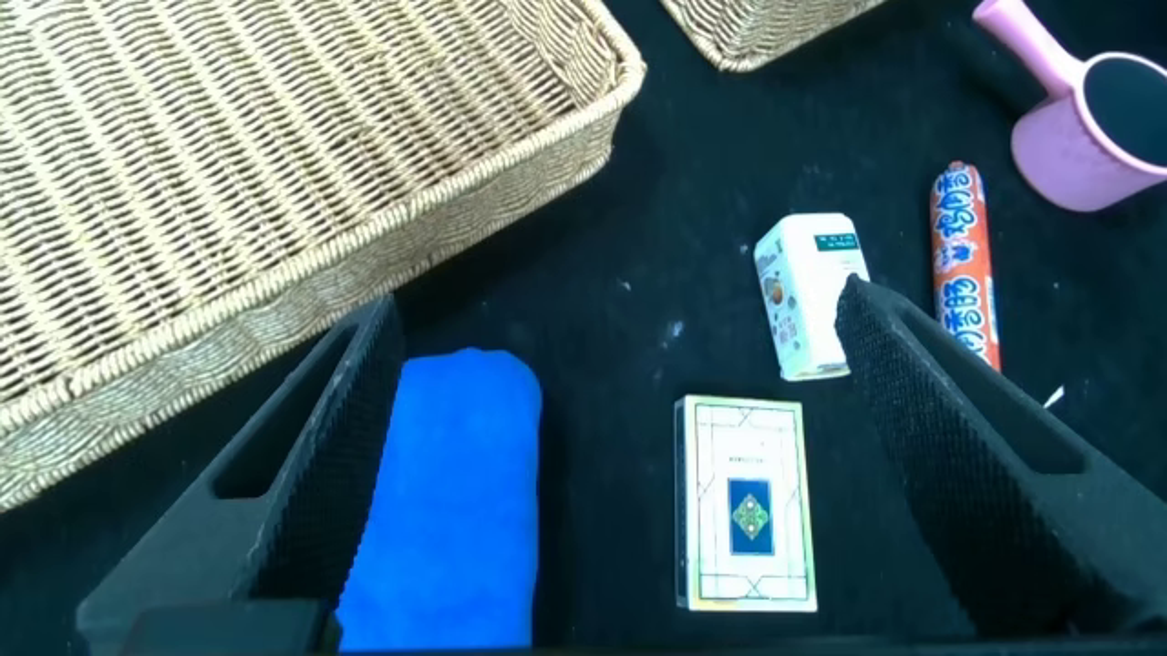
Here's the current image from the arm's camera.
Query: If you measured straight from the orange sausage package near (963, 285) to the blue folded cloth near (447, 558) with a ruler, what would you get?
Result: 301 millimeters
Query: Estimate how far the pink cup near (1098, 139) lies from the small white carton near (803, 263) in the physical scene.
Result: 210 millimeters
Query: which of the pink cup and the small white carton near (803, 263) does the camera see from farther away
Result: The pink cup
